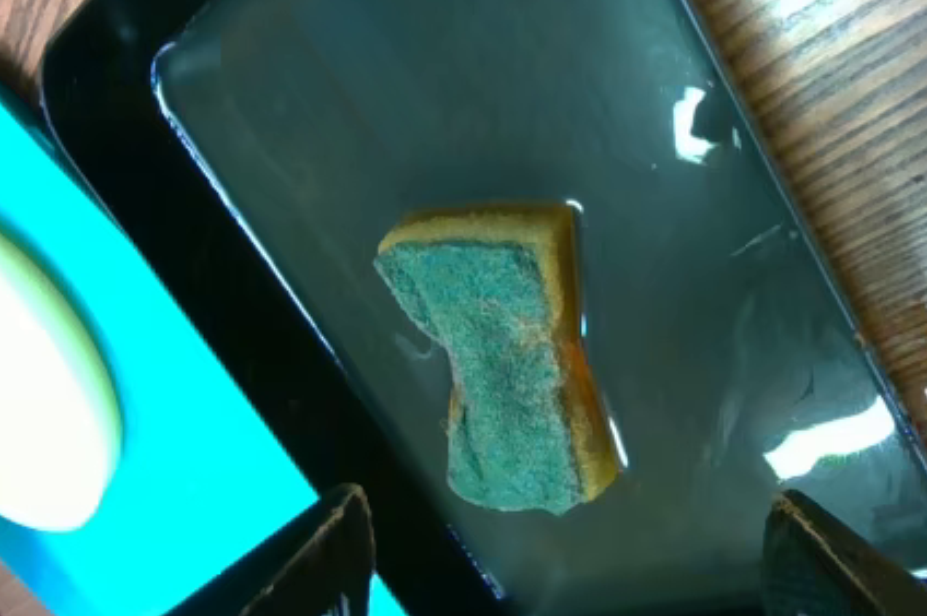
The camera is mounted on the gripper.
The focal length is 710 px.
**Question:** How far apart sideways are the gripper tips and the sponge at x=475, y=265, and in what direction? Tell me briefly.
**Answer:** About 2.5 centimetres to the left.

**Question:** If I'm looking through this camera, how far away is the sponge? Tell me briefly.
**Answer:** I'd estimate 19.7 centimetres.

